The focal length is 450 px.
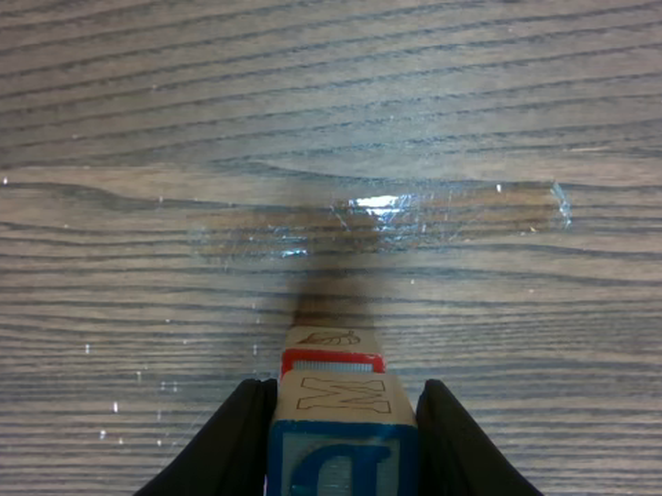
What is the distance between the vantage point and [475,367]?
0.155 metres

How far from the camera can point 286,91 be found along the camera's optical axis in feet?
0.505

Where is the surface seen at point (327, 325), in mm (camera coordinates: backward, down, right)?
(-155, 27, -1)

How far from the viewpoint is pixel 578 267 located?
154 mm

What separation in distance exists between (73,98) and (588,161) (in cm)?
17.9

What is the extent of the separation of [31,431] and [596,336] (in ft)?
0.660

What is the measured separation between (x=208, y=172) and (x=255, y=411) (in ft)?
0.313

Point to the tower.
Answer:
[333,371]

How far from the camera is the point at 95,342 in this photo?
15.6 cm

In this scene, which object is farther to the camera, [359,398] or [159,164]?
[159,164]

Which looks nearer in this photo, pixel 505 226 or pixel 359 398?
pixel 359 398

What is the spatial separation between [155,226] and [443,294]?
10.2 cm

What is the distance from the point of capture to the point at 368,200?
0.506 ft

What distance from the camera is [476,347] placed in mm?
155

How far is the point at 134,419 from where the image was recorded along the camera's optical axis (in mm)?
156

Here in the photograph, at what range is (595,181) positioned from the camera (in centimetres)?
15.3

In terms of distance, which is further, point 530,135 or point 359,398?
point 530,135

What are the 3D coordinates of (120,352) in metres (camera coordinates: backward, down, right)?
(-0.156, 0.036, -0.074)
